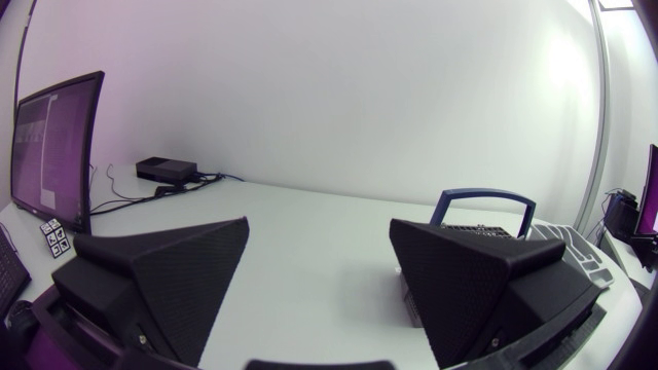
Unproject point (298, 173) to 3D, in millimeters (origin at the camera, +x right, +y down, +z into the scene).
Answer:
(-72, 19, 805)

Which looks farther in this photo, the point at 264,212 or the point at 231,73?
the point at 231,73

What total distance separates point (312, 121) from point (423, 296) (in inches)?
28.04

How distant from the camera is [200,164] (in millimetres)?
836

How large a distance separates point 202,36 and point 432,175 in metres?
0.994

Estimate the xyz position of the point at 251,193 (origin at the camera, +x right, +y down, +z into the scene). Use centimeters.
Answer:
(-21.9, 8.5, 72.7)

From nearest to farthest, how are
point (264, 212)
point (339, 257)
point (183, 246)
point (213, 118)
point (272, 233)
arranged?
point (183, 246)
point (339, 257)
point (272, 233)
point (264, 212)
point (213, 118)

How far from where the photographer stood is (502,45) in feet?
1.936

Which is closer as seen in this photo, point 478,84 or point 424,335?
point 424,335

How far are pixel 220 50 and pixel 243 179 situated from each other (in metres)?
0.485

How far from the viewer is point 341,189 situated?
31.72 inches

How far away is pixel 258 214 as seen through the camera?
0.606m

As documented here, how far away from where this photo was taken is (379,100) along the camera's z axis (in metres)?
0.712

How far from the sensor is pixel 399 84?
690 mm

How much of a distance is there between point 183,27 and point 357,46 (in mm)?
685

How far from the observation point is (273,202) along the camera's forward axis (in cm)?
68.4

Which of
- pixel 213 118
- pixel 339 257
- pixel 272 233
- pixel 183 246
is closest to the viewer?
pixel 183 246

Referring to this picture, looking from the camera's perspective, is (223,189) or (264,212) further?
(223,189)

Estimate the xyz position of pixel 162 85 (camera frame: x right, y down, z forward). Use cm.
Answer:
(-64.5, -33.7, 76.1)

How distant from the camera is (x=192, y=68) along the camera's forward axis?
0.734 meters

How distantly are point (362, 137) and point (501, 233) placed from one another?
516mm

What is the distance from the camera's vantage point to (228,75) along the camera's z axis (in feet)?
2.402

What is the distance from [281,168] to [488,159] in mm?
784
